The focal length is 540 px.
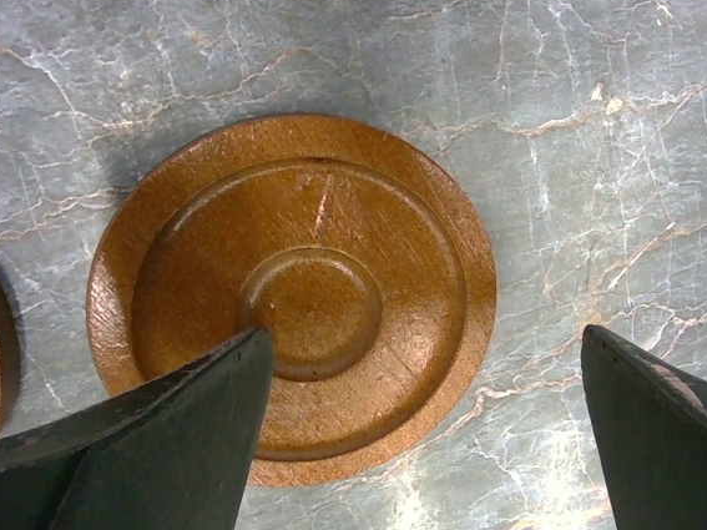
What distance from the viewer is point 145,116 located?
5.48 inches

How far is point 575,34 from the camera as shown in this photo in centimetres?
14.9

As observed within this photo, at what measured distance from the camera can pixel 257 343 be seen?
0.462 ft

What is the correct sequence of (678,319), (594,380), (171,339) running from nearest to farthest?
(594,380) < (171,339) < (678,319)

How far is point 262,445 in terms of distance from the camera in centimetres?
16.2

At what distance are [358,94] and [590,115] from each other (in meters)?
0.072

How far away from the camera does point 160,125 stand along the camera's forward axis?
140mm

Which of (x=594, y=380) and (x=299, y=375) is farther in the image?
(x=299, y=375)

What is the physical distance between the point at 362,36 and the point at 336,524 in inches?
6.16

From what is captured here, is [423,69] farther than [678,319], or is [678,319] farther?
[678,319]

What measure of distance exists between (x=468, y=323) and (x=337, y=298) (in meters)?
0.040

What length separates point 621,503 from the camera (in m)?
0.110

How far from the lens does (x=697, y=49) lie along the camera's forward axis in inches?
6.15

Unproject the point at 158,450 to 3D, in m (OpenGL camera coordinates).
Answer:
(-0.031, -0.030, -0.092)

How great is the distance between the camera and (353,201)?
0.478 feet

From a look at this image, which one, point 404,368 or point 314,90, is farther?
point 404,368

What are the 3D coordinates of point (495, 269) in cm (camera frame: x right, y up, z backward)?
(4.2, -0.2, -15.6)

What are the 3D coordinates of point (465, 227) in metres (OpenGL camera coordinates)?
(0.032, 0.011, -0.151)

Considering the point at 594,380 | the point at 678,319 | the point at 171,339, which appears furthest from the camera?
the point at 678,319

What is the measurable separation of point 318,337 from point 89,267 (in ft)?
0.202

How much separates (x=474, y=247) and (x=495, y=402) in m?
0.063

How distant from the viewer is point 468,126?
0.500 feet

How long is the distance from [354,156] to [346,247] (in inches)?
0.98
